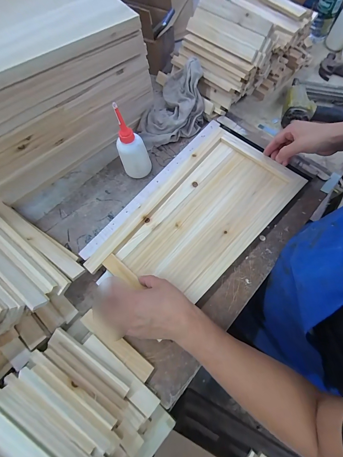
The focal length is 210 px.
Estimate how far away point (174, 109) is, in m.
0.490
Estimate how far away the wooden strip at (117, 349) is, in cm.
37.7
